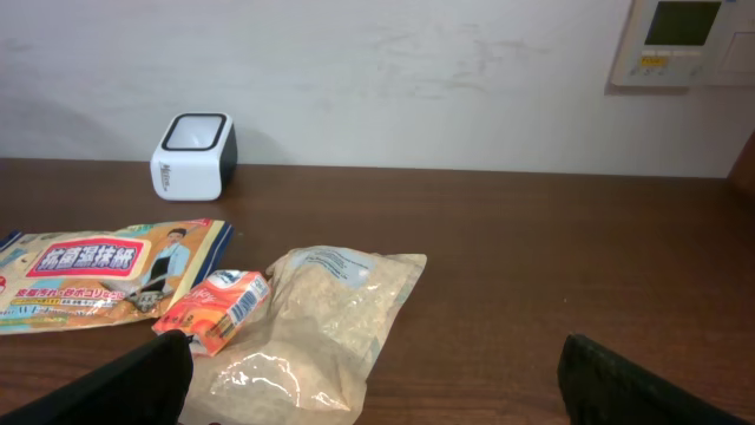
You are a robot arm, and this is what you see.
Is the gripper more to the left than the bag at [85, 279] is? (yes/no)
no

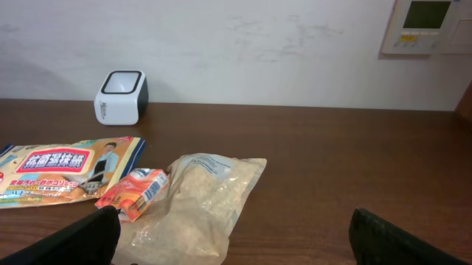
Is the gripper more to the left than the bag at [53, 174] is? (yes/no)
no

